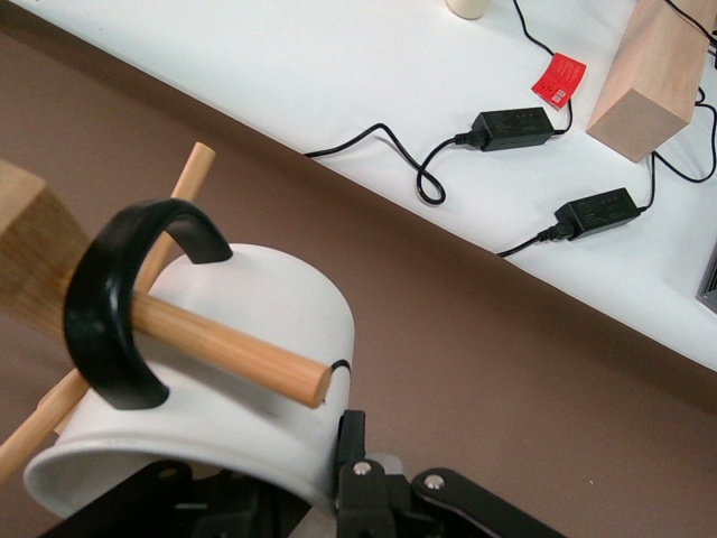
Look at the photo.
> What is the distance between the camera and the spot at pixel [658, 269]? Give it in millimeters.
587 millimeters
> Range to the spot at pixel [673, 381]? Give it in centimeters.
51.7 centimeters
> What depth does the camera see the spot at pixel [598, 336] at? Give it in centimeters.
51.4 centimeters
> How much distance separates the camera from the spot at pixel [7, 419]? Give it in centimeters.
34.9 centimeters
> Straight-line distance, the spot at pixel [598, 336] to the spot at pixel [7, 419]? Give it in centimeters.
59.5 centimeters
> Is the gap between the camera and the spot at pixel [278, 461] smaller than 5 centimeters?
Nope
